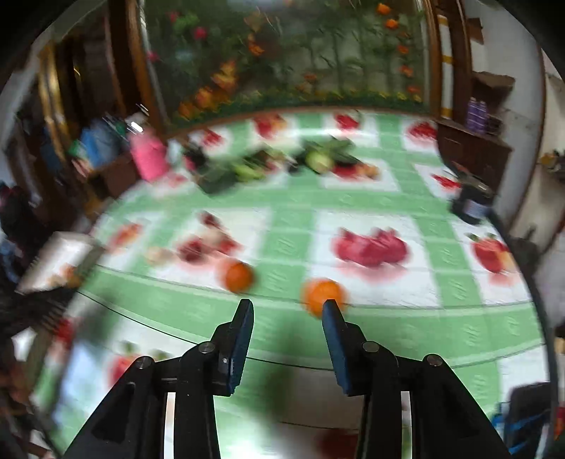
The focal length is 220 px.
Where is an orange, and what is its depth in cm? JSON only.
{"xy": [318, 290], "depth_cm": 16.9}
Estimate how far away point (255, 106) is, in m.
1.084
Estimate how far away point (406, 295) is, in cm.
18.1
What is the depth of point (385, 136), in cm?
43.4
